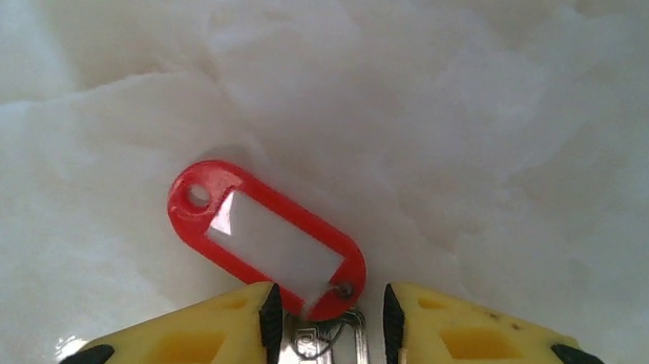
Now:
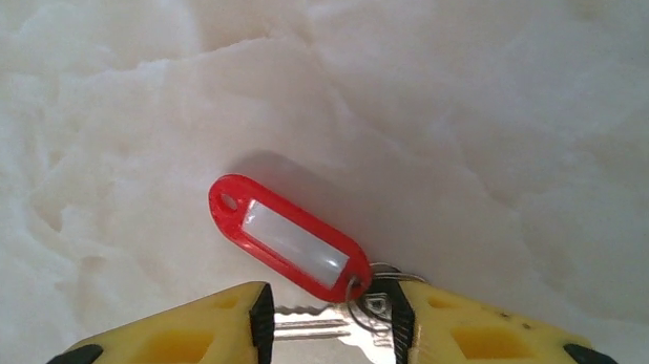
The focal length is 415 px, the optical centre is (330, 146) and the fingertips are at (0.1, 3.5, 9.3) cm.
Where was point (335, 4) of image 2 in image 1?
[243, 32]
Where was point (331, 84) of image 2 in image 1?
[245, 127]
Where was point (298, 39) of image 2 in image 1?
[201, 73]
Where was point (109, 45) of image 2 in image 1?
out of view
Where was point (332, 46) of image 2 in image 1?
[243, 82]
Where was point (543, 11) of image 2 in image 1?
[472, 41]
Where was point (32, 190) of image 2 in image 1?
out of view
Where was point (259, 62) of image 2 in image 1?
[153, 103]
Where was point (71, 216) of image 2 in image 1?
out of view
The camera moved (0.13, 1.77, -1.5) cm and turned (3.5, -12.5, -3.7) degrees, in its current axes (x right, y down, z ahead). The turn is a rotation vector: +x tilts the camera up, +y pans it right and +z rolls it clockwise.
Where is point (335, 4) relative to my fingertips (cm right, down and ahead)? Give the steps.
In image 1: (243, 32)
Lens distortion: small
Corrected for the turn = (243, 32) rotated by (-3.5, 12.5, 3.7) degrees = (342, 59)
Shift in y = 59 - 4 = 55 px
Pixels from centre = 59 - 146 = -87 px
Depth = (focal length * move down - pixels from centre * move ahead) / shift = (415 * 1.77 - (-87) * (-1.5)) / 55 = (734.55 - 130.5) / 55 = 604.05 / 55 = 11.0 cm
Right of the camera = (x - centre x) * depth / focal length = (335 - 330) * 11.0 / 415 = 0.1 cm
Down from the camera = (y - centre y) * depth / focal length = (4 - 146) * 11.0 / 415 = -3.8 cm
From the fingertips = (right, down, depth) - fingertips = (0.1, -3.8, 11.0) - (0.1, 3.5, 9.3) = (0.0, -7.3, 1.7) cm
Is that point where the fingertips would close? no
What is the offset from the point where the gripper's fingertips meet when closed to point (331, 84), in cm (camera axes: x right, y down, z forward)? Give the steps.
In image 1: (245, 127)
Lens distortion: small
Corrected for the turn = (245, 127) rotated by (-3.5, 12.5, 3.7) degrees = (337, 150)
Shift in y = 150 - 84 = 66 px
Pixels from centre = 150 - 146 = 4 px
Depth = (focal length * move down - pixels from centre * move ahead) / shift = (415 * 1.77 - 4 * (-1.5)) / 66 = (734.55 - (-6)) / 66 = 740.55 / 66 = 11.2 cm
Right of the camera = (x - centre x) * depth / focal length = (331 - 330) * 11.2 / 415 = 0.0 cm
Down from the camera = (y - centre y) * depth / focal length = (84 - 146) * 11.2 / 415 = -1.7 cm
From the fingertips = (right, down, depth) - fingertips = (0.0, -1.7, 11.2) - (0.1, 3.5, 9.3) = (-0.1, -5.2, 1.9) cm
Is that point where the fingertips would close? no
